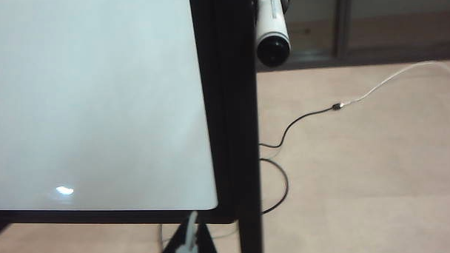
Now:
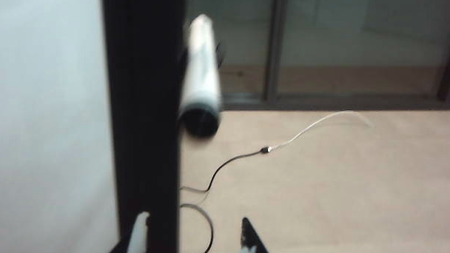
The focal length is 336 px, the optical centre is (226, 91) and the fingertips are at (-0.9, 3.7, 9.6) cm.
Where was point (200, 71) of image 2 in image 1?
[269, 13]
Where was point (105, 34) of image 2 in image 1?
out of view
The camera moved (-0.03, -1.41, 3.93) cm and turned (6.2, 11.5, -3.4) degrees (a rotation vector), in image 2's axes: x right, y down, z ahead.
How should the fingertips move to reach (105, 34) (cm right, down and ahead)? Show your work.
Same point in image 1: out of view, so can't triangulate
Depth ~ 15.0 cm
Right of the camera = (x - centre x) * depth / focal length = (105 - 226) * 15.0 / 336 = -5.4 cm
Down from the camera = (y - centre y) * depth / focal length = (34 - 91) * 15.0 / 336 = -2.5 cm
Offset = (right, down, depth) - fingertips = (-5.4, -2.5, 15.0) - (-0.9, 3.7, 9.6) = (-4.5, -6.2, 5.4) cm
Between the fingers? no
